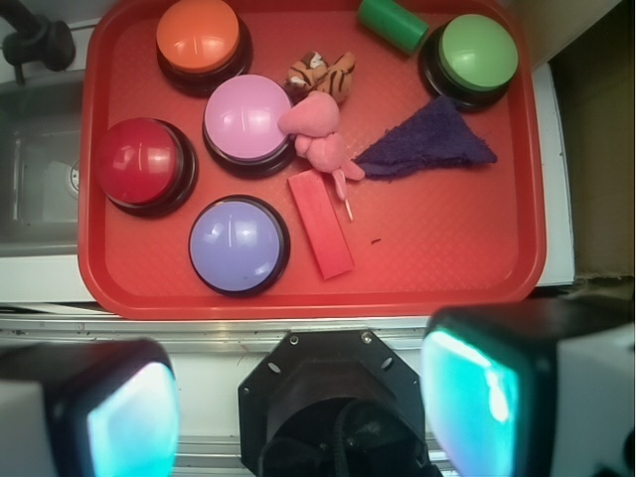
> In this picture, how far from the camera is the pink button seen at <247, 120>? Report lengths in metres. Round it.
0.25 m from the camera.
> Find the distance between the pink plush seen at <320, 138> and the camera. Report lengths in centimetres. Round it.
It's roughly 25 cm from the lens.
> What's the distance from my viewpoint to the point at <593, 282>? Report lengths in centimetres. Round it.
The point at <593, 282> sits about 29 cm away.
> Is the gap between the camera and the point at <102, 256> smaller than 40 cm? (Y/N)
Y
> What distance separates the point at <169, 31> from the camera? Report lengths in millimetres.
That's 259 mm.
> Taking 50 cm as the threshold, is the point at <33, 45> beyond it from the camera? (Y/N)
N
